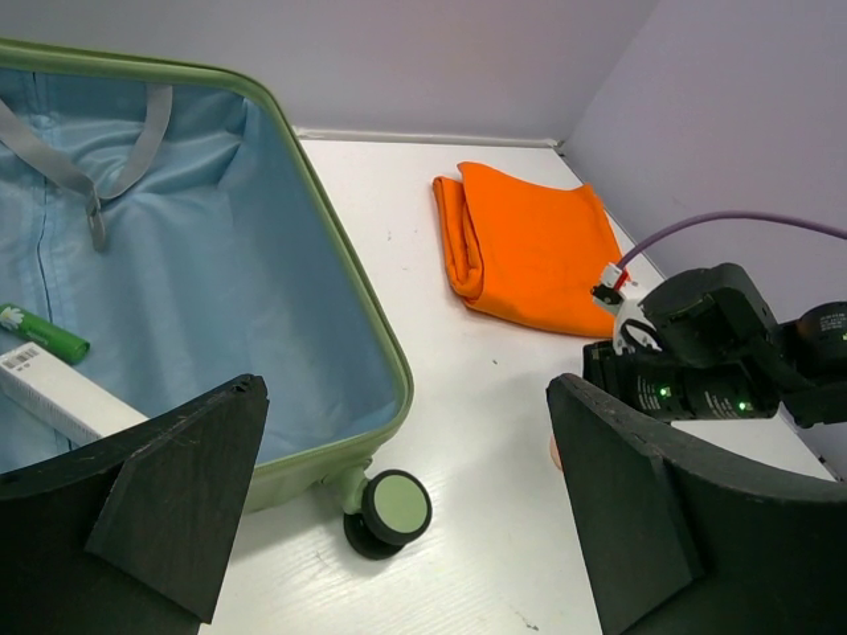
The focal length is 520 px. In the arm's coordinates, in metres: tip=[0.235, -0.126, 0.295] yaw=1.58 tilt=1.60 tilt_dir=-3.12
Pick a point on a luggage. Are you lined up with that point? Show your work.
Luggage: at (172, 232)
Where the gripper would land if it went straight down: (268, 608)
Error right in the image ≈ -0.159 m
Error up in the image ≈ 0.317 m
Image right, in the arm's axes = (cos(yaw), sin(yaw)) = (cos(1.58), sin(1.58)) = (-0.009, 1.000)
Image up, in the arm's axes = (-sin(yaw), cos(yaw)) = (-1.000, -0.009)
Move = error right * image right + error up * image up = -0.159 * (-0.009, 1.000) + 0.317 * (-1.000, -0.009) = (-0.316, -0.162) m
Target = tip + move = (0.235, -0.126) + (-0.316, -0.162) = (-0.081, -0.288) m
Length of the move = sqrt((-0.316)^2 + (-0.162)^2) = 0.355 m
Lined up (within 0.02 m)? 0.355 >= 0.02, so no
